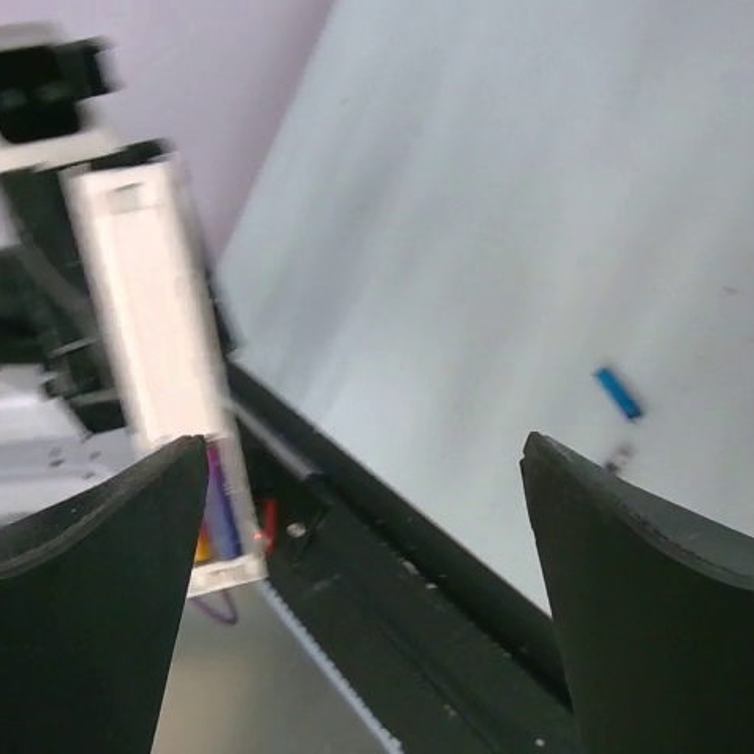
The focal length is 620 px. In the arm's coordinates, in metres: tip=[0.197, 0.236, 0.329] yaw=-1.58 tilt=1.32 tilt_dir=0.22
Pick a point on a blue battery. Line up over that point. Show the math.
Blue battery: at (606, 375)
Going straight down, the gripper lands at: (712, 538)
Error right in the image ≈ -0.047 m
Error up in the image ≈ 0.114 m
Image right, in the arm's axes = (cos(yaw), sin(yaw)) = (cos(-1.58), sin(-1.58)) = (-0.009, -1.000)
Image up, in the arm's axes = (-sin(yaw), cos(yaw)) = (1.000, -0.009)
Move = error right · image right + error up · image up = -0.047 · (-0.009, -1.000) + 0.114 · (1.000, -0.009) = (0.114, 0.046) m
Goal = tip + move = (0.197, 0.236) + (0.114, 0.046) = (0.311, 0.282) m
Distance to move = √(0.114² + 0.046²) = 0.123 m
Lined up before the move (within 0.02 m)? 0.123 ≥ 0.02, so no
